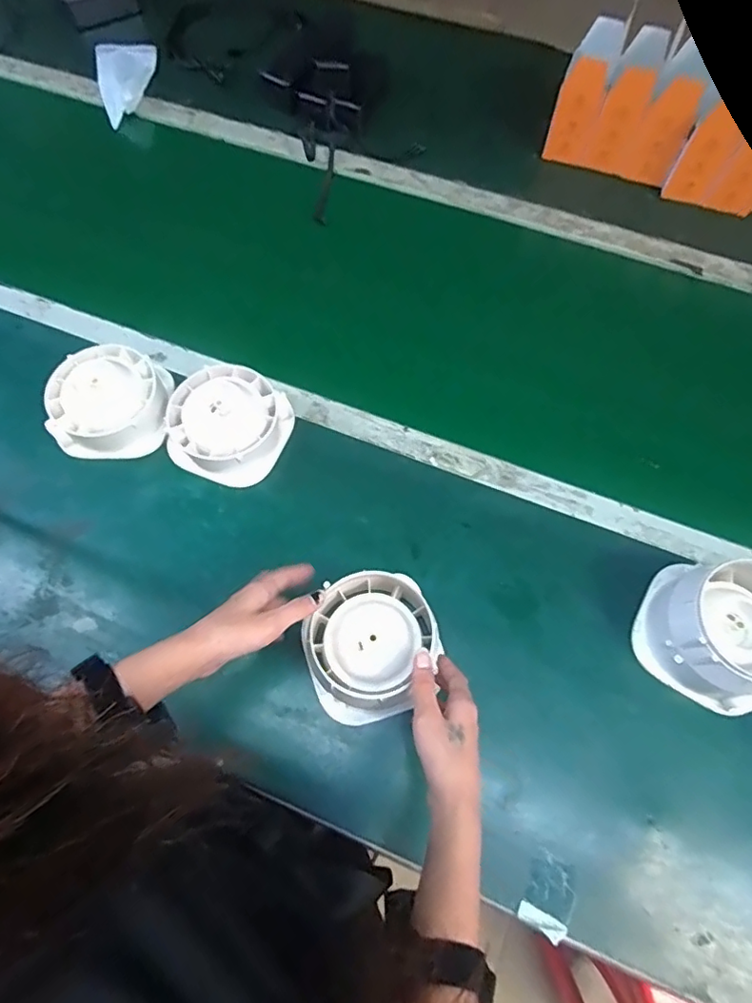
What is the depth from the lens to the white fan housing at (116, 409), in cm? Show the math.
Edge pixels: (44, 392), (173, 392)
Physical size across the line of sight ≈ 15.8 cm
Size in the image = 173 - 44 = 129 px
Focal length ≈ 550 px
Depth = focal length · physical size / size in the image = 550 · 15.8 / 129 = 67.4 cm
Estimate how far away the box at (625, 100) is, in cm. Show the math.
Edge pixels: (653, 26), (600, 171)
Physical size across the line of sight ≈ 23.0 cm
Size in the image = √((653 - 600)² + (171 - 26)²) = 154 px
Depth = focal length · physical size / size in the image = 550 · 23.0 / 154 = 82.1 cm
